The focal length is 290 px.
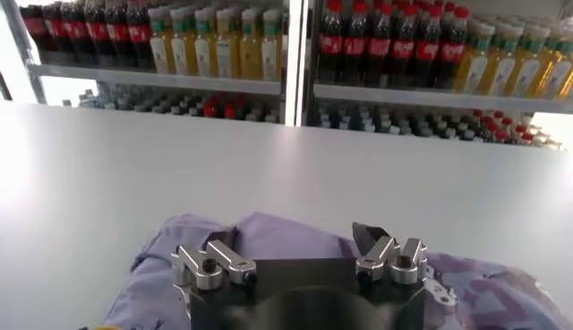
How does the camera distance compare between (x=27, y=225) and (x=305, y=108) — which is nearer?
(x=27, y=225)

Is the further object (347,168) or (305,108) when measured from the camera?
(305,108)

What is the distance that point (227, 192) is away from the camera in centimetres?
29.9

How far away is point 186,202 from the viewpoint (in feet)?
0.92

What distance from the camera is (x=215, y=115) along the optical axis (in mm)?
1070

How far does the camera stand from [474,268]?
0.19m

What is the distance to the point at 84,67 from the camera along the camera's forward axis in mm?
1000

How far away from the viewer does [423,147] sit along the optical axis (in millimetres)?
404

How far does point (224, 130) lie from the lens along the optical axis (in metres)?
0.42

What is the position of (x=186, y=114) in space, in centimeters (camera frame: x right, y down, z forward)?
(-39.4, -19.9, 111.9)

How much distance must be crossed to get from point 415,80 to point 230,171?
0.80 meters

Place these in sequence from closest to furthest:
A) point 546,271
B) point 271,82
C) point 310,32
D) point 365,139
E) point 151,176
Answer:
point 546,271
point 151,176
point 365,139
point 310,32
point 271,82

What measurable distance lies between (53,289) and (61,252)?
3.4 cm

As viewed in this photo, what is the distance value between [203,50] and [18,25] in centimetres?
70.8

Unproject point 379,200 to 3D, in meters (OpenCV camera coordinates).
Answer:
(0.091, 0.034, 0.298)

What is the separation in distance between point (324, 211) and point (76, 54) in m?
1.14

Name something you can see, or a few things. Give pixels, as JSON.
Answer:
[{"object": "lavender cloth", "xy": [148, 270]}]

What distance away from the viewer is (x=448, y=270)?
0.19m
